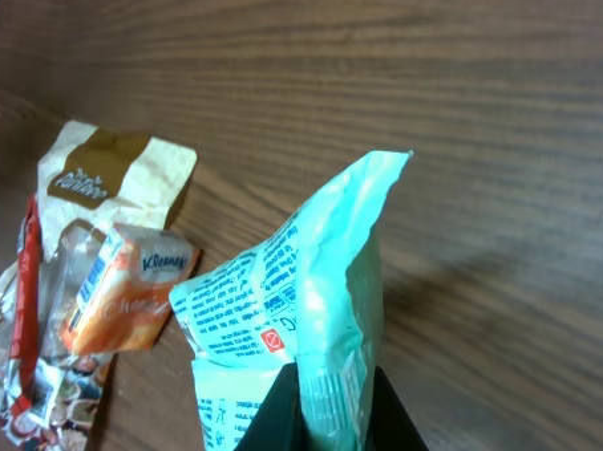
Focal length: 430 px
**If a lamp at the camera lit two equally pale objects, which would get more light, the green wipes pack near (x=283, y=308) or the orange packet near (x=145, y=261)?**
the green wipes pack

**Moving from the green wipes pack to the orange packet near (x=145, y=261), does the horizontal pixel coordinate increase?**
no

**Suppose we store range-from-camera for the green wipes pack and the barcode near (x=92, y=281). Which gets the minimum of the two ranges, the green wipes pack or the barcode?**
the green wipes pack

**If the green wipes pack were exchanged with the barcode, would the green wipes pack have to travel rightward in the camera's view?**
no

